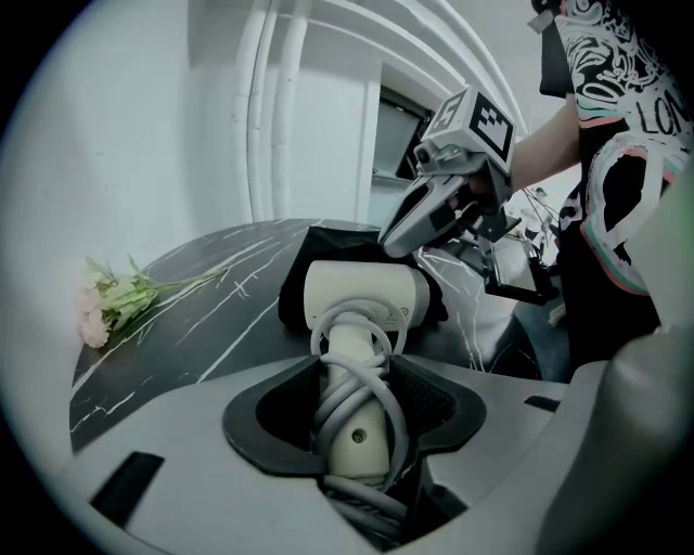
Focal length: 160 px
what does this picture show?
a fisheye view of a gripper around a cream hair dryer at a dark table, with flowers on one side and a person holding a device on the other.
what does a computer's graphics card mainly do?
renders images for the display
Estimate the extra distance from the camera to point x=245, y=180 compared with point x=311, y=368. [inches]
about 19.0 in
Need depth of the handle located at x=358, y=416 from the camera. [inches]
about 2.5 in
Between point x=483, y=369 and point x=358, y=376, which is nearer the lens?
point x=358, y=376
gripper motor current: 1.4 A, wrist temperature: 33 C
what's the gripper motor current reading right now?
1.4 A
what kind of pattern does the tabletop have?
it's dark with thin white marble-like veins running across it.
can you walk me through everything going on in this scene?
a gripper is holding a cream hair dryer with its grey cord wrapped around the handle, above a dark table. a bunch of pale pink flowers lies on the left side of the table, and a person in a black and white patterned top stands on the right holding another gripper-like device. behind them is a white wall with pipes running along it.
